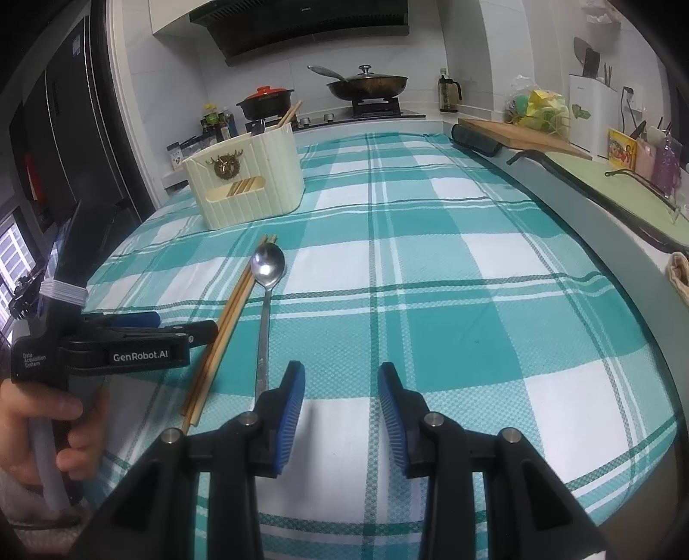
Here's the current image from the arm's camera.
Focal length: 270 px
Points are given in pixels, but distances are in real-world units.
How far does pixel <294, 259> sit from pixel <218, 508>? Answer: 24.9 centimeters
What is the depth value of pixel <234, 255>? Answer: 30.2 centimeters
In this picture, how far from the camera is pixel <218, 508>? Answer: 4.2 centimeters
